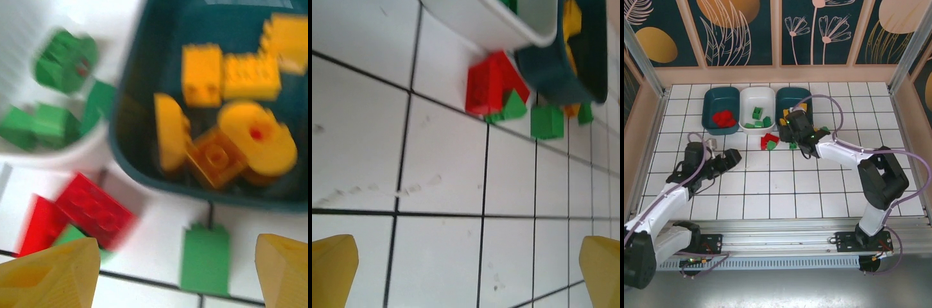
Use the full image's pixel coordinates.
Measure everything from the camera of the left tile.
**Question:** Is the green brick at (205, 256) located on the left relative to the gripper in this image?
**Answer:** no

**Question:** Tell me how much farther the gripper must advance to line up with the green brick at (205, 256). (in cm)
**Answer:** 5.1 centimetres

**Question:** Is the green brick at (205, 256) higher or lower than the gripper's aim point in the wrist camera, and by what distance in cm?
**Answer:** 6.0 centimetres down

